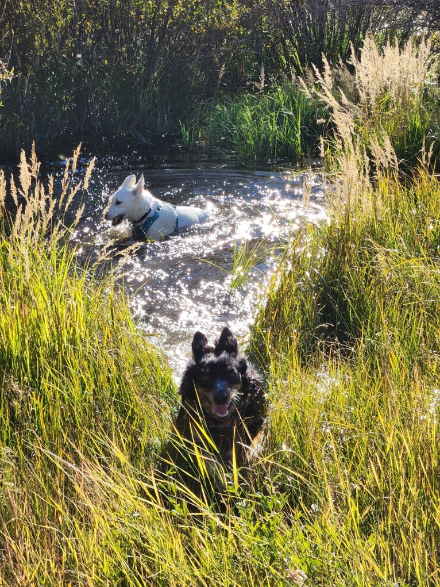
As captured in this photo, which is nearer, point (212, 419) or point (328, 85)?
point (212, 419)

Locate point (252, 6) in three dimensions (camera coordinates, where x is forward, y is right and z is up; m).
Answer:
(11.69, 0.67, 5.92)

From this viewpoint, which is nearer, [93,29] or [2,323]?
[2,323]

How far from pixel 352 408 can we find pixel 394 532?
27.7 inches

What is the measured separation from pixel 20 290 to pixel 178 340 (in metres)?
1.62

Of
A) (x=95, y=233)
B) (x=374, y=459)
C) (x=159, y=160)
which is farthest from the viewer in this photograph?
(x=159, y=160)

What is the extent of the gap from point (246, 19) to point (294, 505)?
37.2ft

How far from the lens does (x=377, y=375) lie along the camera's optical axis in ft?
10.2

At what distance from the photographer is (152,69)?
1128 centimetres

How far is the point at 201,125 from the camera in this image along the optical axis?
11.2 m

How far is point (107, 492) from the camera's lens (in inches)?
88.4

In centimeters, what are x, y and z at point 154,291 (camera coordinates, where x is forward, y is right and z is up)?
(560, -64, 2)

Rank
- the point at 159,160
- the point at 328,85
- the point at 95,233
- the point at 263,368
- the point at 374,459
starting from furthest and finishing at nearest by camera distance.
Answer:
the point at 159,160 > the point at 95,233 > the point at 328,85 > the point at 263,368 > the point at 374,459

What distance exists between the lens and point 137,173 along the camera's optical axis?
30.5ft

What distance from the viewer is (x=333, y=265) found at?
13.9ft

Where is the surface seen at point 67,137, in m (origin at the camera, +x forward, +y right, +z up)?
(10.95, -2.95, 3.02)

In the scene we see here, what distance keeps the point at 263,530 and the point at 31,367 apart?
5.14 feet

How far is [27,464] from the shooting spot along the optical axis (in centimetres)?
255

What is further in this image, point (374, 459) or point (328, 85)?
point (328, 85)

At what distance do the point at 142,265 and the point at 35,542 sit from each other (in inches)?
164

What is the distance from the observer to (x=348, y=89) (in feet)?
28.5

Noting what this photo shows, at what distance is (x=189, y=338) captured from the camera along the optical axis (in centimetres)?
467

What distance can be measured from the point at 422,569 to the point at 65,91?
10675 millimetres
